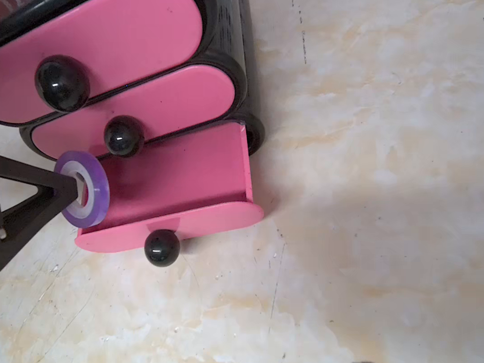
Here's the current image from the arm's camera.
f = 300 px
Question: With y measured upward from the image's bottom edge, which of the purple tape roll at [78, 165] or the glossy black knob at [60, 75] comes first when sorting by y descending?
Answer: the glossy black knob

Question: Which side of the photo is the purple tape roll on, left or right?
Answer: left

